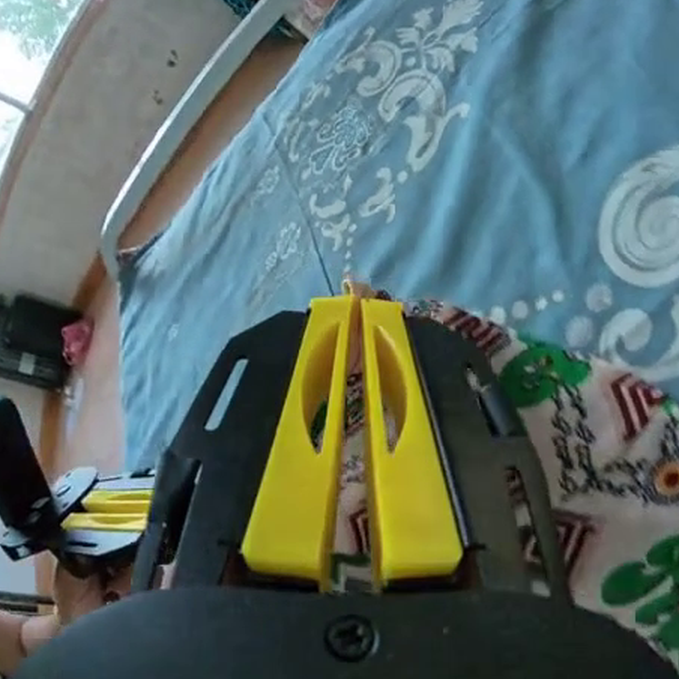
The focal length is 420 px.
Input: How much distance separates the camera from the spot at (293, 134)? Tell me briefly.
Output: Close to 50.5 cm.
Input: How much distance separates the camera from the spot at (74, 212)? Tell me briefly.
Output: Close to 298.5 cm.
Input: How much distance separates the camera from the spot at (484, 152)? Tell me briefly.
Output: Close to 29.4 cm.
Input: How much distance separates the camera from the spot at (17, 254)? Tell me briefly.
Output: Close to 306.0 cm.
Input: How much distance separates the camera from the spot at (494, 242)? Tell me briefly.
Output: Close to 27.3 cm.
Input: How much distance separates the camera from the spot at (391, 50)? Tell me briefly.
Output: Close to 41.2 cm.
